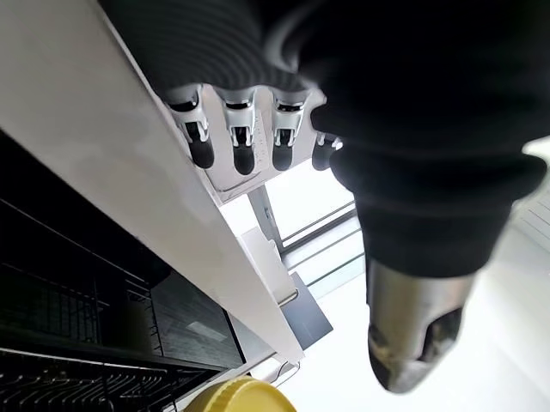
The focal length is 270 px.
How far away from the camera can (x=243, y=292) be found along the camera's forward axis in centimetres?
27.3

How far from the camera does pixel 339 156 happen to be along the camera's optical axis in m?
0.065

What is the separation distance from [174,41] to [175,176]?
0.236 feet

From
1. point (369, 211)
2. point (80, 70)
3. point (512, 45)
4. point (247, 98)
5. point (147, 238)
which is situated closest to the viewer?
point (512, 45)

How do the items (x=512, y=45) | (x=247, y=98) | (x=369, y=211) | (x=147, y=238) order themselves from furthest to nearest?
(x=147, y=238)
(x=247, y=98)
(x=369, y=211)
(x=512, y=45)

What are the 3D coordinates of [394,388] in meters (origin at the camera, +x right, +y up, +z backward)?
(0.039, -0.058, -0.093)

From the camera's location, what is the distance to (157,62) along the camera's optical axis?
0.074m

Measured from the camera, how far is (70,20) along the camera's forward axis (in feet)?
0.236

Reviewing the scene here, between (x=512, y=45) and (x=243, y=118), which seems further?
(x=243, y=118)

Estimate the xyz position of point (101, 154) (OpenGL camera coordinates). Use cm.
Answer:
(-7.1, 2.7, -10.7)

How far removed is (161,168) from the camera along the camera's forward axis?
0.404ft

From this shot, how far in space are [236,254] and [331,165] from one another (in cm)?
16.2

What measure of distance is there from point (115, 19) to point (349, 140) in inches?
2.44

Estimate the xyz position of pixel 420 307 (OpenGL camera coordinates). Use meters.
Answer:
(0.036, -0.022, -0.069)

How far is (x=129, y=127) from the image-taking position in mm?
103

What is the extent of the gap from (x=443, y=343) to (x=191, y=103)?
122mm

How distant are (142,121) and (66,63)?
0.027 metres

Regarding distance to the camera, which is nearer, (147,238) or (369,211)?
(369,211)

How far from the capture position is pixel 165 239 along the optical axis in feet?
0.534

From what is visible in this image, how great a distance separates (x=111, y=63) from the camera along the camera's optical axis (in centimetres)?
8.4

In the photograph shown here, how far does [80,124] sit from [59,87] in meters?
0.014

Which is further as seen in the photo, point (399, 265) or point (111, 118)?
point (111, 118)

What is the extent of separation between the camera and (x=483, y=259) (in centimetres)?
6.3
